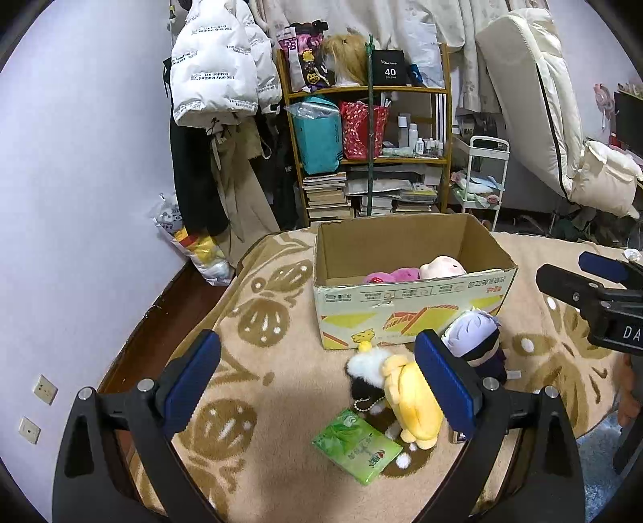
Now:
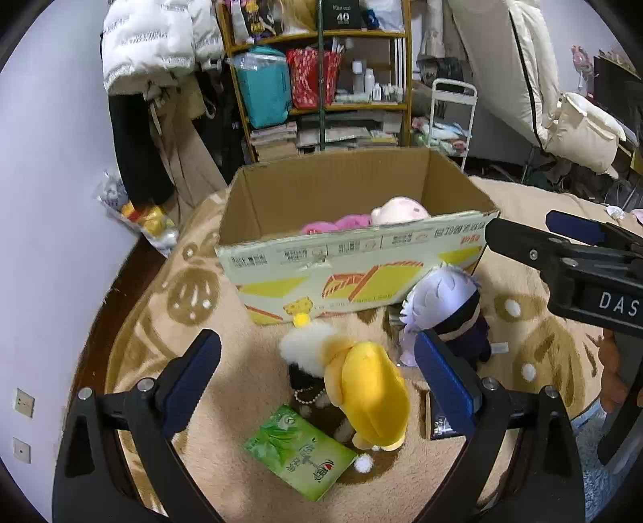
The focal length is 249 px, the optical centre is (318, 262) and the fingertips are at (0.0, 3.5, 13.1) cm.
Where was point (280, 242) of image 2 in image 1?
[363, 286]
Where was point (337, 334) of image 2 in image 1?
[394, 357]
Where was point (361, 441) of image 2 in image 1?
[407, 435]
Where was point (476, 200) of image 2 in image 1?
[500, 259]
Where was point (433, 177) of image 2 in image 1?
[468, 240]
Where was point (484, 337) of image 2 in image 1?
[501, 365]
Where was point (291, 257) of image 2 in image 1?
[368, 298]
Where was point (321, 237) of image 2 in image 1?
[392, 285]
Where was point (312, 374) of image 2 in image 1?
[374, 385]
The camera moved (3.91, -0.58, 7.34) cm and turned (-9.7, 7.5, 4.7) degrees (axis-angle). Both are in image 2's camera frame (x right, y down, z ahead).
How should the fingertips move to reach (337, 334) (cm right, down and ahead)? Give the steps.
Match in image 1: (394, 357)
Lens distortion: too large to triangulate
Estimated depth ≈ 19.1 cm
Right of the camera ≈ 1.5 cm
Down from the camera ≈ 5.8 cm
From the fingertips = (right, down, depth) - fingertips = (1.5, 5.8, 19.1) - (0.0, 3.5, 13.1) = (1.5, 2.3, 6.0) cm
Would closing now pinch that exact spot? no
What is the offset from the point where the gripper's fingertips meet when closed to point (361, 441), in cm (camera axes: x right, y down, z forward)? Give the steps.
Match in image 1: (407, 435)
Lens distortion: too large to triangulate
Estimated depth ≈ 14.0 cm
Right of the camera ≈ 3.1 cm
Down from the camera ≈ 12.6 cm
From the fingertips = (right, down, depth) - fingertips = (3.1, 12.6, 14.0) - (0.0, 3.5, 13.1) = (3.1, 9.1, 0.9) cm
Would closing now pinch that exact spot? no
